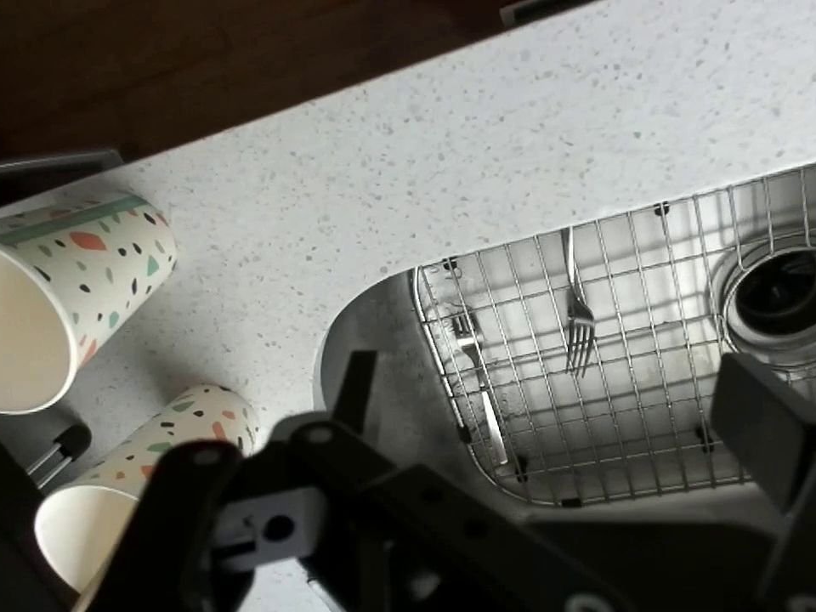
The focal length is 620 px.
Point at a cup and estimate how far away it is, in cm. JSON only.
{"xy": [10, 291], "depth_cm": 30.8}
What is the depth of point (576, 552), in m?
0.088
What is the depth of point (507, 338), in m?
0.611
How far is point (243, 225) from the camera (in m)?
0.348
